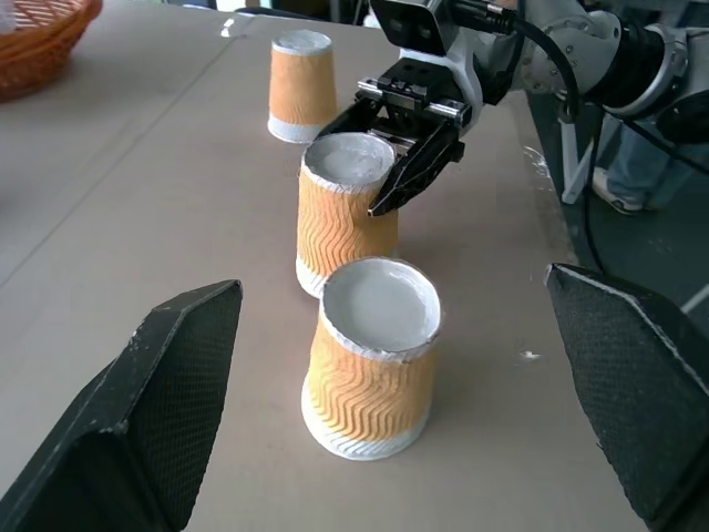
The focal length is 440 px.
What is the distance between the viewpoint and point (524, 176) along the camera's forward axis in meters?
0.407

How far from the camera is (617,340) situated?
0.075 m

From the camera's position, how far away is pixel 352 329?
0.179 meters

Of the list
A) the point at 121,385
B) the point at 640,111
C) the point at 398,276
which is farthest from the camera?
the point at 640,111

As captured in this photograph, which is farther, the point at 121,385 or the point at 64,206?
the point at 64,206

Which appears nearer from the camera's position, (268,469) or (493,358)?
(268,469)

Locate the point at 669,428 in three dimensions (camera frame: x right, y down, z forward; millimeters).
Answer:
(46, 23, 63)

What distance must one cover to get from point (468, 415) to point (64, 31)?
1.691ft

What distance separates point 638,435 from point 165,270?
0.296 meters

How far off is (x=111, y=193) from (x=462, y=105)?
286 millimetres

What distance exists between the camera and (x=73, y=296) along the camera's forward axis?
28.6cm

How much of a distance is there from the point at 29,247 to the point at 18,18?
336 millimetres

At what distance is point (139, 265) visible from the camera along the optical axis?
307 millimetres

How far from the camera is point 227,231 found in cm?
33.6

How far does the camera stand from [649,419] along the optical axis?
0.067m

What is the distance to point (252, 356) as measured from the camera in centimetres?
26.0

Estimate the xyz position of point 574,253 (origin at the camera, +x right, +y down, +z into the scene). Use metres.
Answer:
(0.171, -0.012, 0.336)

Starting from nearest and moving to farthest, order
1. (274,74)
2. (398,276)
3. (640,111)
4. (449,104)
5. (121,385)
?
(121,385) < (398,276) < (449,104) < (640,111) < (274,74)

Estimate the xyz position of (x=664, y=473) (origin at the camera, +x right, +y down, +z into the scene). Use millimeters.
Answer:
(46, 30, 64)

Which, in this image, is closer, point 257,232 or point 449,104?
point 449,104

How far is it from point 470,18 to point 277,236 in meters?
0.193

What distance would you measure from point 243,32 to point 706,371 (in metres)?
0.695

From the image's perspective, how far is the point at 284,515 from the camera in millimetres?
202
